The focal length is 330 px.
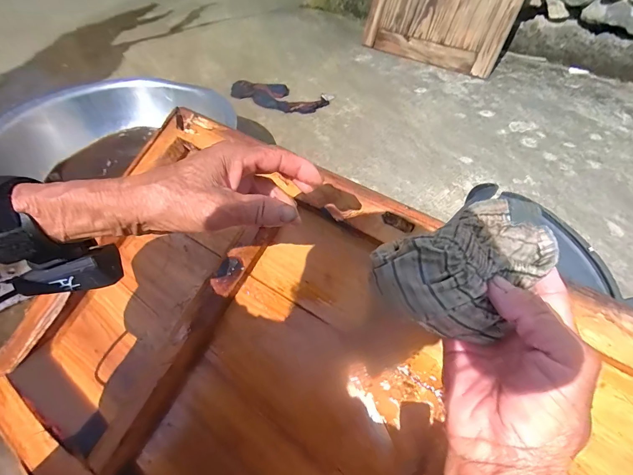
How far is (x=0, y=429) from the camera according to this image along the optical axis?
16.37 inches

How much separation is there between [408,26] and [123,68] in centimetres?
99.6

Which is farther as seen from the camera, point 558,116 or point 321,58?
point 321,58

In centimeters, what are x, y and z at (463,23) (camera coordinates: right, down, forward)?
(47.9, -69.9, 109.3)

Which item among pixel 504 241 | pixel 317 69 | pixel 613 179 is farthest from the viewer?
pixel 317 69

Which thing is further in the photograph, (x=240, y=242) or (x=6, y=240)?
(x=240, y=242)

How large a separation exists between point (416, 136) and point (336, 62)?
62.2 cm

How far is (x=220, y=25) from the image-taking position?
1357 millimetres

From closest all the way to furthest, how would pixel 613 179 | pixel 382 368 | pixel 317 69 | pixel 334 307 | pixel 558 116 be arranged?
pixel 382 368 → pixel 334 307 → pixel 613 179 → pixel 558 116 → pixel 317 69

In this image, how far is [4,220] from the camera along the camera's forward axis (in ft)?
0.69

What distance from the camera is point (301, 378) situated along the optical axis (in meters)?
0.38

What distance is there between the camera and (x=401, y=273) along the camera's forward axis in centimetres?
18.1

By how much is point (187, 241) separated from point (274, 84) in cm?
73.7

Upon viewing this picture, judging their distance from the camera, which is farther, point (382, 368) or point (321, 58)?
point (321, 58)

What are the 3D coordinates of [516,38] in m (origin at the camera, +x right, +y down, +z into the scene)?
(0.725, -0.719, 1.210)

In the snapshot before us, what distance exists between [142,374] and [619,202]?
99.1cm

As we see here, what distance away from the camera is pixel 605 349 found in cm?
29.6

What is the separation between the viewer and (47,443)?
39.4cm

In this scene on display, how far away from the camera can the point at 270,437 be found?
0.38 metres

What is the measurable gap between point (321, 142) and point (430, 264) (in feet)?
2.42

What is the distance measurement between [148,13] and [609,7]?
1.65 metres

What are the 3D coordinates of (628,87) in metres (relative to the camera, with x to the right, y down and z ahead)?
(0.993, -0.478, 1.063)

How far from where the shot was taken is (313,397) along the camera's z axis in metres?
0.37
